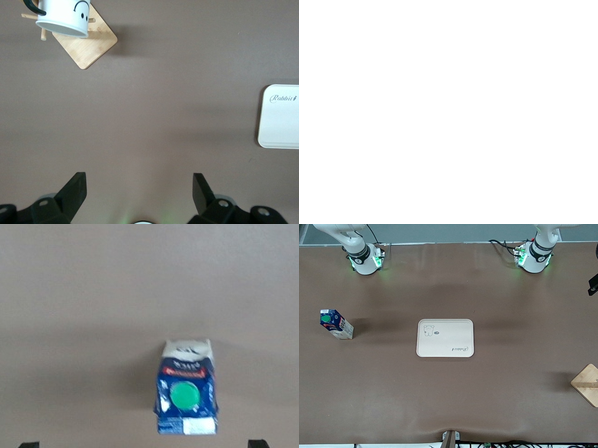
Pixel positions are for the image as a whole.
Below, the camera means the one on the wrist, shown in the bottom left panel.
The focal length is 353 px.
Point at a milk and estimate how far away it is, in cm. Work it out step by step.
Location: (186, 399)
Opposite edges: (156, 387), (214, 387)
Span in the image = 214 - 156 = 58 px
True span ~ 7.3 cm
Depth = focal length * true span / span in the image = 353 * 7.3 / 58 = 44.4 cm
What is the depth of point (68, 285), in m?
0.62
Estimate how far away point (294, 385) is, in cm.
61.7
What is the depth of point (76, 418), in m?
0.65
